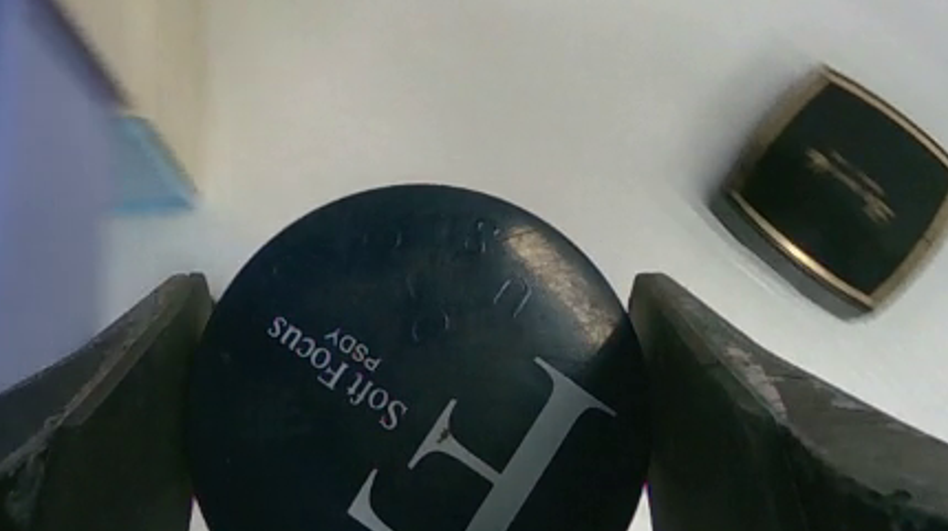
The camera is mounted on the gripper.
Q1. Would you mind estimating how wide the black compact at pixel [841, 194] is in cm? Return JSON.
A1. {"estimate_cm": 6.6}

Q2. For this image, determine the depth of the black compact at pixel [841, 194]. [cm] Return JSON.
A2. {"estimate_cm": 30.9}

